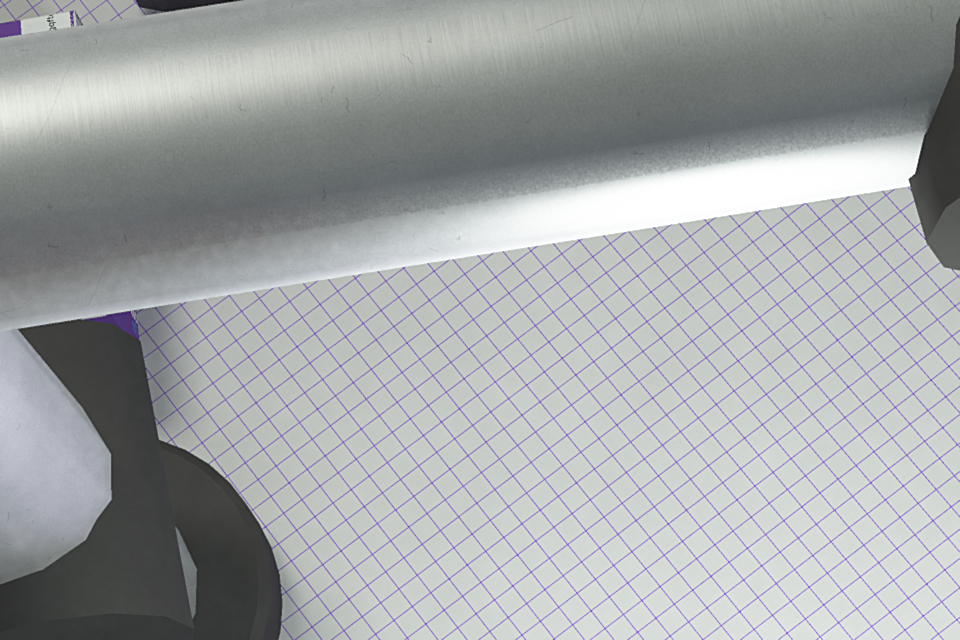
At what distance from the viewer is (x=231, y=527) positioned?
1.236m

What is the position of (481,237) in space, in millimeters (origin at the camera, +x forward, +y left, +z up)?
(852, 0, 23)

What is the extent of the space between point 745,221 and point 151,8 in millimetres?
280

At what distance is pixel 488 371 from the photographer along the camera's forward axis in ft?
4.210

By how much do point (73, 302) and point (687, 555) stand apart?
0.456 m

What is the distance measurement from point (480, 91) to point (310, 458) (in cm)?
47.0

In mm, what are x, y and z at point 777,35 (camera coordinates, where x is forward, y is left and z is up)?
(834, -80, 77)

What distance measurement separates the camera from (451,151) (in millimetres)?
831

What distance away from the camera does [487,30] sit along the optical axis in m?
0.835

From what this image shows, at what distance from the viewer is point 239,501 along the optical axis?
1.242 m

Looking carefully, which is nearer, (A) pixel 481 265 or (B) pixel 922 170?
(B) pixel 922 170

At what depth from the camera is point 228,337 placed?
1302mm

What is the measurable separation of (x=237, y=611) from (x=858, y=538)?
250mm

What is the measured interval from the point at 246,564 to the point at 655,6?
0.456m

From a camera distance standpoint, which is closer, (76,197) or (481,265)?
(76,197)

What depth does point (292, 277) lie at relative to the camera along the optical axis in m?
0.858

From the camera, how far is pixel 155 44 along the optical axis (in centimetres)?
83.9

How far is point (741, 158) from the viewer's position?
0.842 metres

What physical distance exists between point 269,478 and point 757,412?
20.3 centimetres

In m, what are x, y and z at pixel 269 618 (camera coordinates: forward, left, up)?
(1.229, 0.084, -0.119)

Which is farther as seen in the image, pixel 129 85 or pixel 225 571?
pixel 225 571
